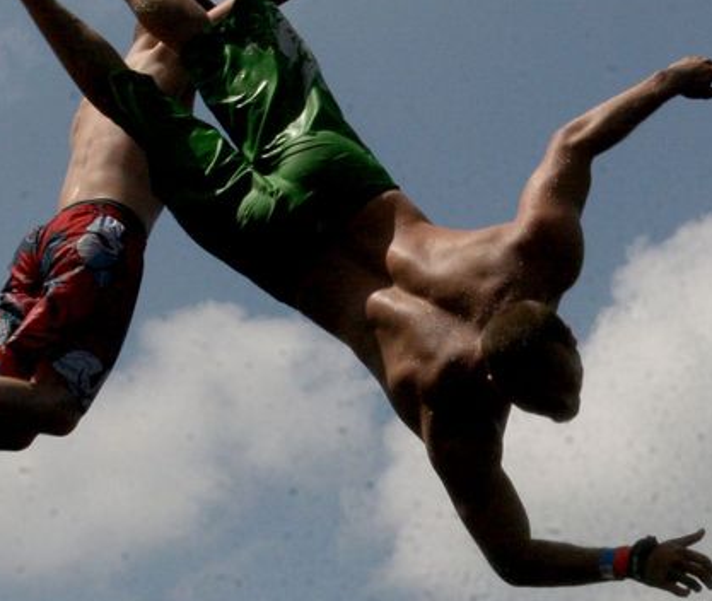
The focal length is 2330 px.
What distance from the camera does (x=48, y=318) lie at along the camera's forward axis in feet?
28.8

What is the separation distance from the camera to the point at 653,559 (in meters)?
8.15

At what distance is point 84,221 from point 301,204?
974 mm

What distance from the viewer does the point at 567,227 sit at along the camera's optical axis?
7919 millimetres

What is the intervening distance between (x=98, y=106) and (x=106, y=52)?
21cm

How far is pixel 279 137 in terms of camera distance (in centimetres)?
871

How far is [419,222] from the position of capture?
843cm

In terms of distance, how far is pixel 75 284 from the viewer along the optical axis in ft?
28.9

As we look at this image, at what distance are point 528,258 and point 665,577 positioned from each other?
4.01ft

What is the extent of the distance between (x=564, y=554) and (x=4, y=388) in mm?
2119

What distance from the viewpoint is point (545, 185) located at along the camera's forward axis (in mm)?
8005

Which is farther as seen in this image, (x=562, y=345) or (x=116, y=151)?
(x=116, y=151)

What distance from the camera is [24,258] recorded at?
911 cm

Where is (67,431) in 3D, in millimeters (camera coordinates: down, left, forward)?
(488, 1078, 8721)

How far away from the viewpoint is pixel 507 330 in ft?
25.1

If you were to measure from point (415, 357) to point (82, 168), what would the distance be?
185cm

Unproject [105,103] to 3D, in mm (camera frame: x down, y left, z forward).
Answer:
(-742, 945, 8764)

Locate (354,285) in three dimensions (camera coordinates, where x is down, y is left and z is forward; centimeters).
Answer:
(-5, 1, 836)

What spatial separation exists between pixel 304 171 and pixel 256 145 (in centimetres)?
34
